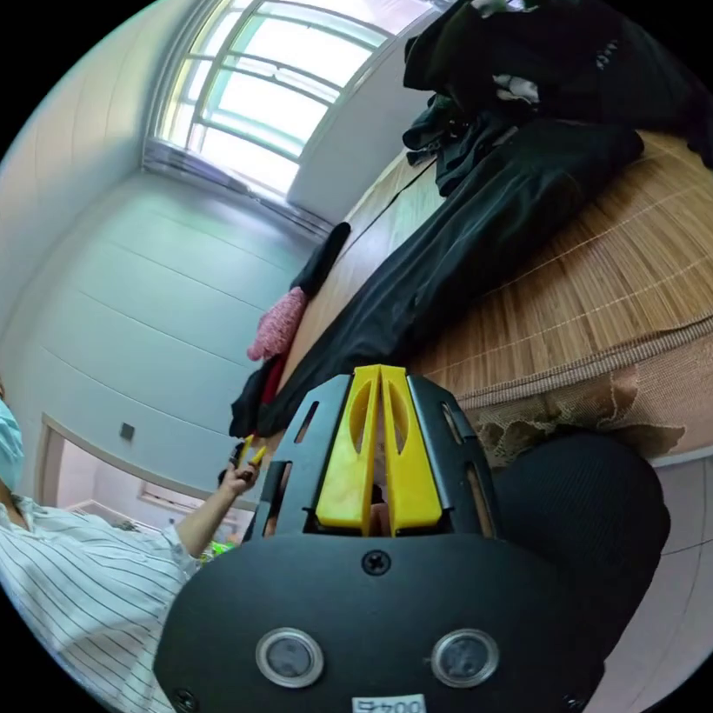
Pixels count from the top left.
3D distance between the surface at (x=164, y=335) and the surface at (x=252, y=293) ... 1.04 meters
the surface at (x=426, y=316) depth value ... 0.30 meters
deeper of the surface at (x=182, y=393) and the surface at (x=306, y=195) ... The surface at (x=306, y=195)
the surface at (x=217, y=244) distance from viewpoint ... 2.50 meters
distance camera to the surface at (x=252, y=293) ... 2.58 meters
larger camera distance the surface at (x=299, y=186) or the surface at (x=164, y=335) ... The surface at (x=299, y=186)
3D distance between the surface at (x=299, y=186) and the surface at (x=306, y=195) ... 0.15 meters
